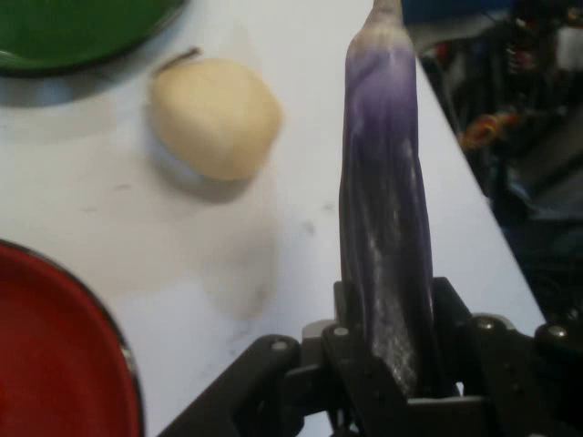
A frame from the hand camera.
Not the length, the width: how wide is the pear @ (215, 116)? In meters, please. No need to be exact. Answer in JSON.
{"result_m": 0.09}
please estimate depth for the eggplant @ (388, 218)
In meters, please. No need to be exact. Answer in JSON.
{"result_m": 0.17}
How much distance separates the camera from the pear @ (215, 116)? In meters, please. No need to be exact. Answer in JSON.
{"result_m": 0.34}
